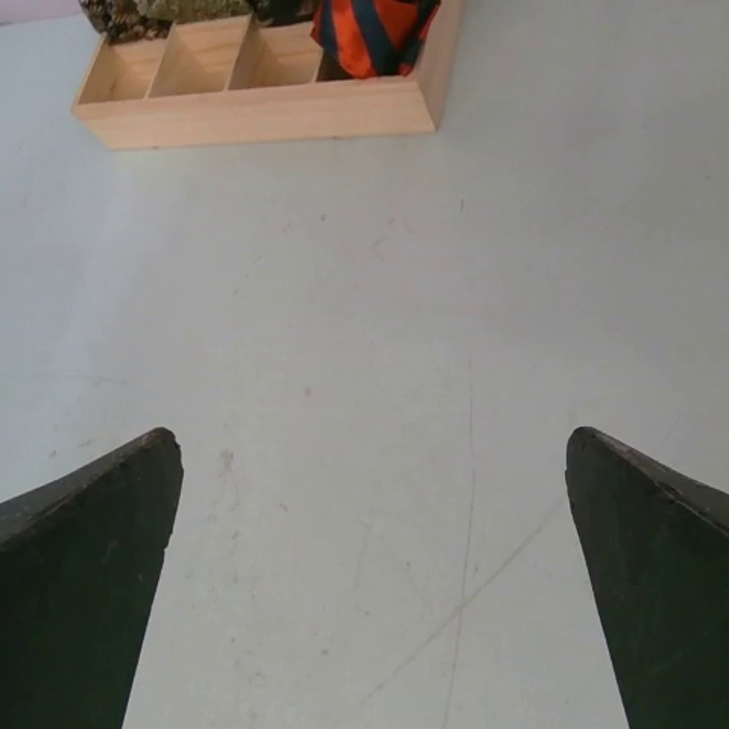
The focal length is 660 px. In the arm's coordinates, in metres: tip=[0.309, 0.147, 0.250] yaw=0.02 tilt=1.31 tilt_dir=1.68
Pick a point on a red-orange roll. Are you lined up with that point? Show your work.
Red-orange roll: pixel (377, 29)
Going straight down, the gripper lands at: (523, 563)
Offset right in the image ≈ -0.047 m
Offset up in the image ≈ 0.324 m
Image right, in the arm's axes = (cos(yaw), sin(yaw)) = (cos(0.02), sin(0.02)) = (1.000, 0.020)
Image up, in the arm's axes = (-sin(yaw), cos(yaw)) = (-0.020, 1.000)
Move = offset right × image right + offset up × image up = -0.047 × (1.000, 0.020) + 0.324 × (-0.020, 1.000) = (-0.053, 0.323) m
New position = tip + move = (0.309, 0.147) + (-0.053, 0.323) = (0.256, 0.470) m
Distance to move = √((-0.053)² + 0.323²) = 0.327 m
Lined up (within 0.02 m)? 0.327 ≥ 0.02, so no
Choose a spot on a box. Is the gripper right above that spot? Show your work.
Box: pixel (254, 108)
Going straight down, the gripper lands at: (523, 563)
Offset right in the image ≈ -0.162 m
Offset up in the image ≈ 0.337 m
Image right, in the arm's axes = (cos(yaw), sin(yaw)) = (cos(0.02), sin(0.02)) = (1.000, 0.020)
Image up, in the arm's axes = (-sin(yaw), cos(yaw)) = (-0.020, 1.000)
Move = offset right × image right + offset up × image up = -0.162 × (1.000, 0.020) + 0.337 × (-0.020, 1.000) = (-0.169, 0.334) m
New position = tip + move = (0.309, 0.147) + (-0.169, 0.334) = (0.140, 0.481) m
Distance to move = √((-0.169)² + 0.334²) = 0.374 m
Lined up (within 0.02 m)? 0.374 ≥ 0.02, so no
